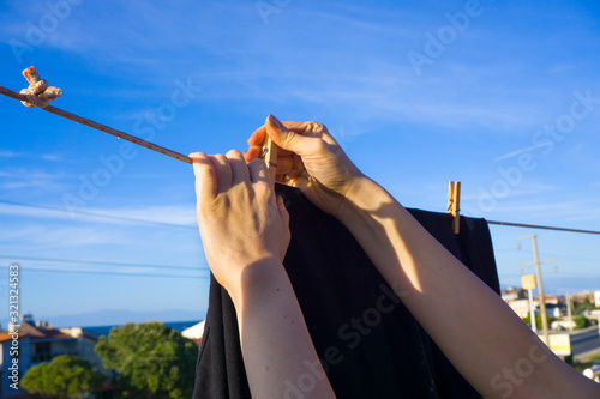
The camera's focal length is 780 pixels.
[request] Between the knot on rope at [39, 90] and the wooden clothespin at [455, 204], what's the distance? Report lengths in centimeters. Just the number.
[reply] 64.2
[request] What width must the gripper clear to close on the knot on rope? Report lengths in centimeters. Just the number.
[reply] 3.6
[request] Length of the wooden clothespin at [455, 204]? Report lengths in centimeters. Just the number.
[reply] 7.5
